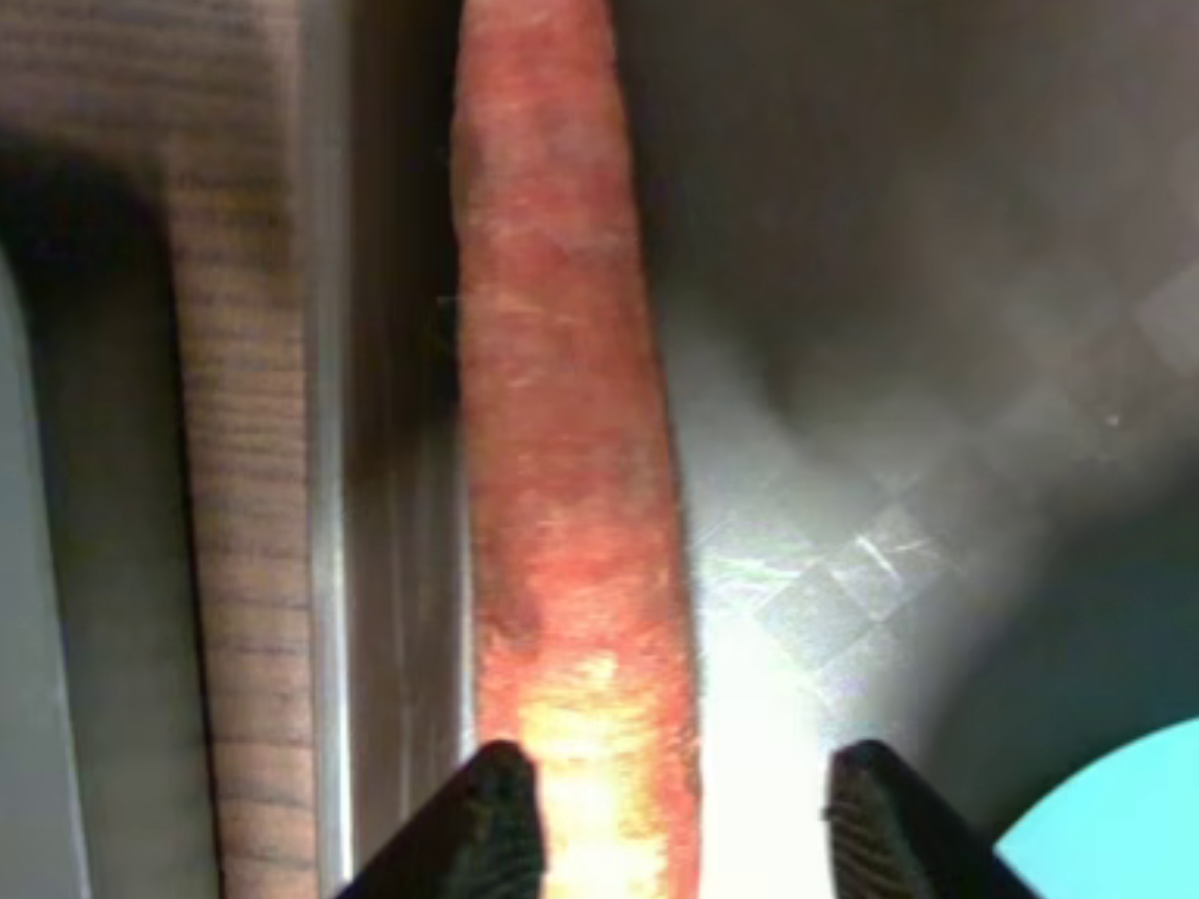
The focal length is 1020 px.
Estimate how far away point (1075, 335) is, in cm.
12.7
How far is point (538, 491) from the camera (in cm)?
10.6
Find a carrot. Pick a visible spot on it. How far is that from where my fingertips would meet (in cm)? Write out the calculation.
Where the fingertips would meet: at (665, 795), depth ≈ 9.5 cm
Carrot: at (582, 585), depth ≈ 10.7 cm
Ahead = object depth − fingertip depth = 10.7 − 9.5 = 1.2 cm
Right of the fingertips ≈ -0.9 cm
Down from the fingertips ≈ -1.8 cm
Straight-line distance = √(ahead² + right² + down²) = √(1.2² + (-0.9)² + (-1.8)²) = 2.3 cm
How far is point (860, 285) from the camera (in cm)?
12.5
